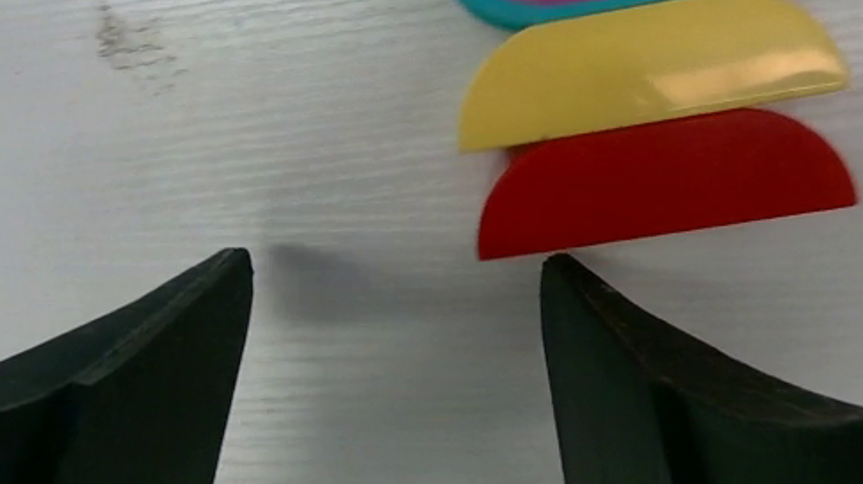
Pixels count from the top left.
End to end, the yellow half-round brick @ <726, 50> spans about 5.7 cm.
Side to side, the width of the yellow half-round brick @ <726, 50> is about 1.8 cm.
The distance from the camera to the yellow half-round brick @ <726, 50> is 10.8 cm.
